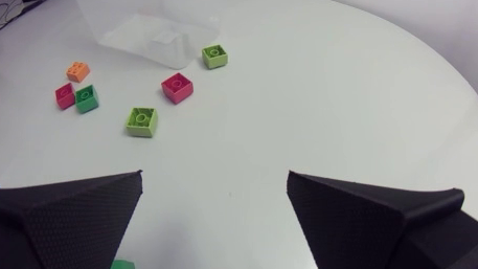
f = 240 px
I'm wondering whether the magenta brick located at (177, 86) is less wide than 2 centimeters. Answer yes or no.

No

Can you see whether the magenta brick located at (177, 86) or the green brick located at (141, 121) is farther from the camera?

magenta brick

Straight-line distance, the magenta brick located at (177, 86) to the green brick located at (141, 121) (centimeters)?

8

